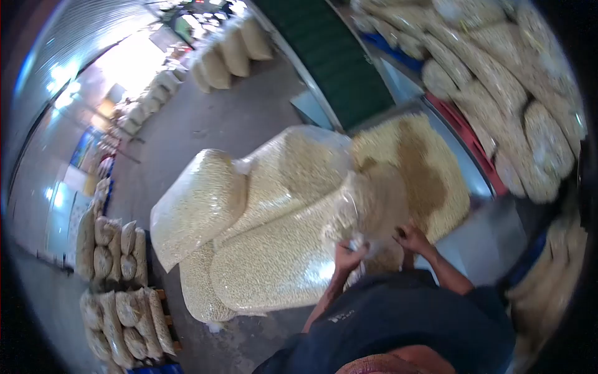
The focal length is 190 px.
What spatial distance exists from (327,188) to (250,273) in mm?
635

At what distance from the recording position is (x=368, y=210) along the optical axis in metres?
0.692

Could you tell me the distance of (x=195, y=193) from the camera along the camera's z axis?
87.5 centimetres

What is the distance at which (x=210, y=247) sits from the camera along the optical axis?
1154 mm

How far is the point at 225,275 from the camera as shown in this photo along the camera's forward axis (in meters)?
0.955

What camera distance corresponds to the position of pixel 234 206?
951mm

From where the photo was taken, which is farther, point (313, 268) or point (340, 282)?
point (313, 268)

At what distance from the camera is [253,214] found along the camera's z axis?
3.440 ft

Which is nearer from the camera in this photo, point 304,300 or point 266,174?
point 304,300

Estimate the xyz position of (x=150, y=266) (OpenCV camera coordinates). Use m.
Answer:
(-2.611, 1.438, 2.347)

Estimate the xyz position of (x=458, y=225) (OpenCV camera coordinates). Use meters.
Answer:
(1.259, 0.339, 1.116)

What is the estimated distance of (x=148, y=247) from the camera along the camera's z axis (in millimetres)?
2424

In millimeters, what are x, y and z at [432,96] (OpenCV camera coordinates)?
(1351, -883, 1464)

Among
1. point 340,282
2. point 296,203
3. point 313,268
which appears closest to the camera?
point 340,282

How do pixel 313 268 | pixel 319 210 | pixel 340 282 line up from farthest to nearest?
1. pixel 319 210
2. pixel 313 268
3. pixel 340 282

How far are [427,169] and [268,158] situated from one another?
132.6cm

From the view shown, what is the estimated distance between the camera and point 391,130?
5.374 ft

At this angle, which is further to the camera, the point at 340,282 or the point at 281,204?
the point at 281,204

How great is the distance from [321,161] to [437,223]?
0.984m

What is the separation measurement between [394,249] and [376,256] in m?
0.129

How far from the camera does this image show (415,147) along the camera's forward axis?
5.023 feet

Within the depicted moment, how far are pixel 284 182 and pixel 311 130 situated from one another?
0.473m

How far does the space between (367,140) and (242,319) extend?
203.1cm
